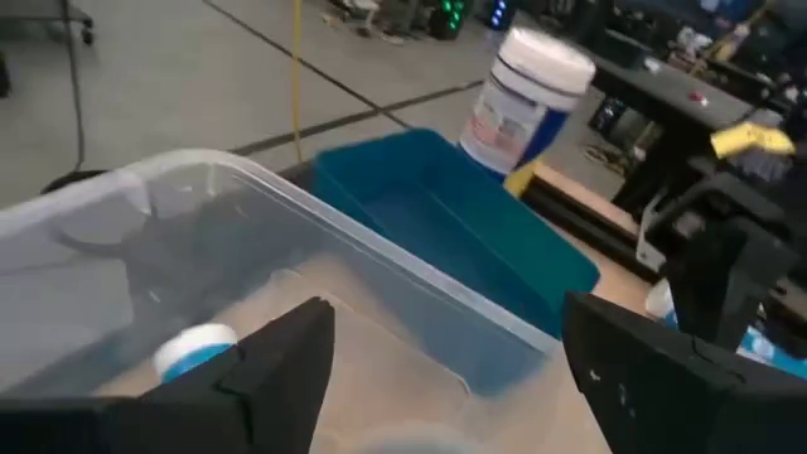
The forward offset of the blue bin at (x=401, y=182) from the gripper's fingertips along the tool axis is 15.5 inches.
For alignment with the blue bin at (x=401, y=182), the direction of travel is left.
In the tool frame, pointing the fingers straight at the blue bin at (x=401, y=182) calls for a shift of 0.7 inches to the left and 2.3 inches down.
